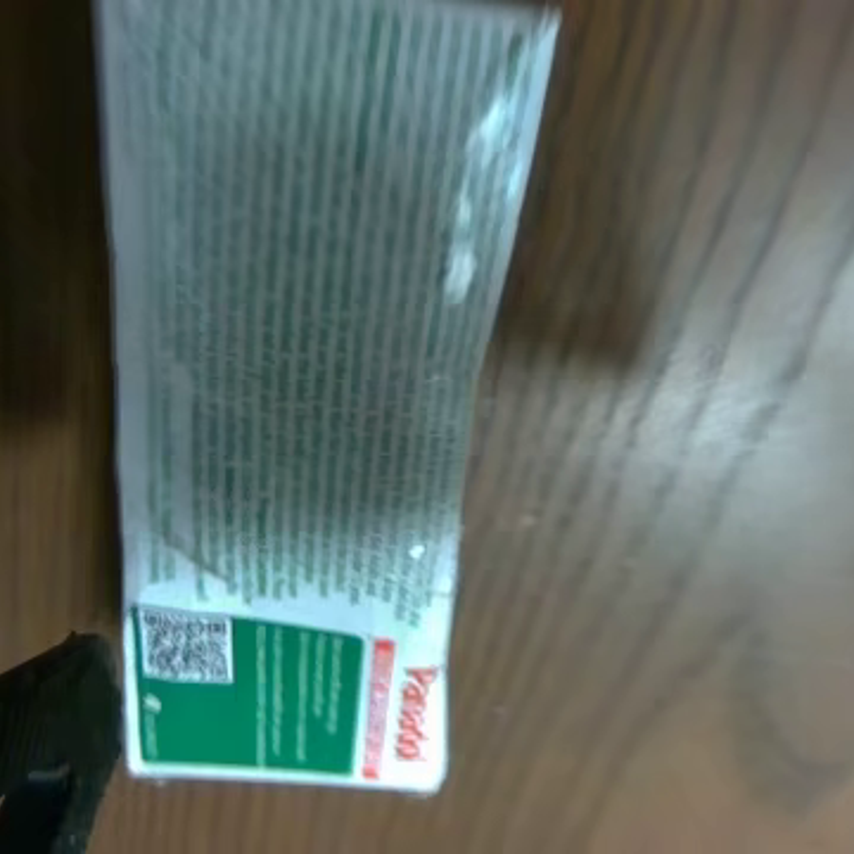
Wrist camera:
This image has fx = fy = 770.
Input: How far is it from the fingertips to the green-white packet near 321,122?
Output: 71 mm
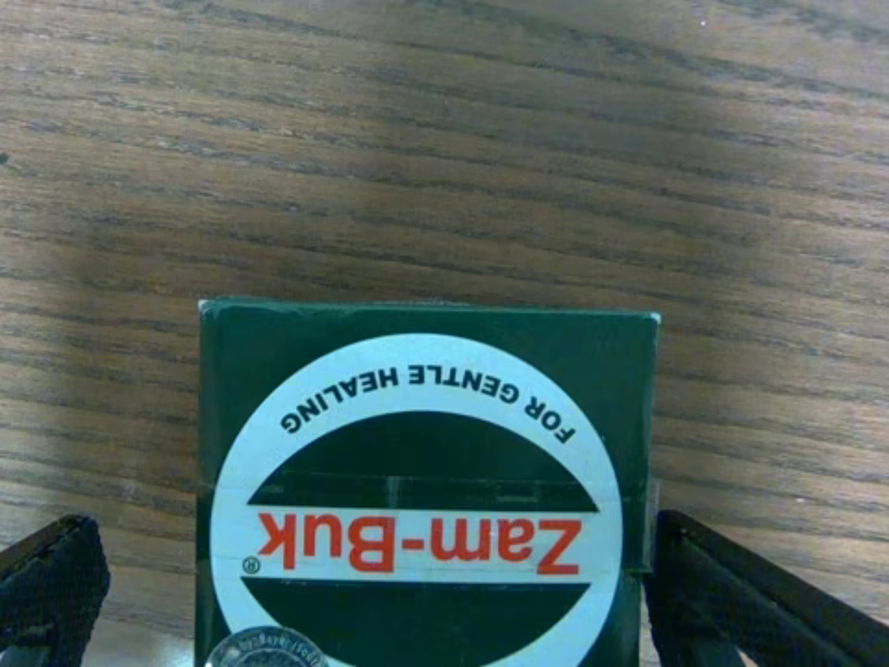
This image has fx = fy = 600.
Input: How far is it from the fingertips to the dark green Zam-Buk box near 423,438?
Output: 27 mm
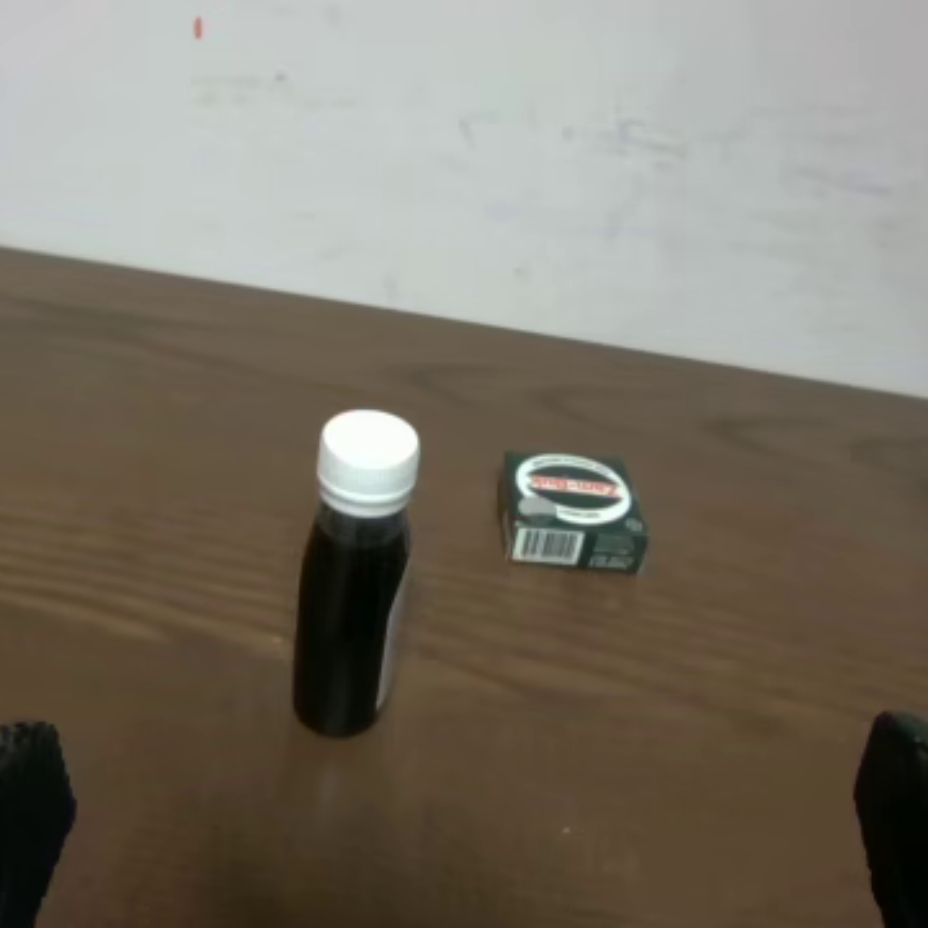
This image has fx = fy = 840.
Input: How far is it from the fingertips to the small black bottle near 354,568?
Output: 165 mm
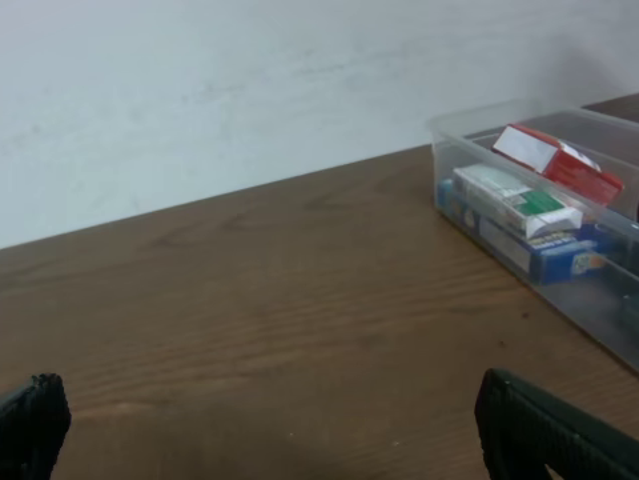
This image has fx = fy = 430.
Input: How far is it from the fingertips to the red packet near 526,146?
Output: 381 mm
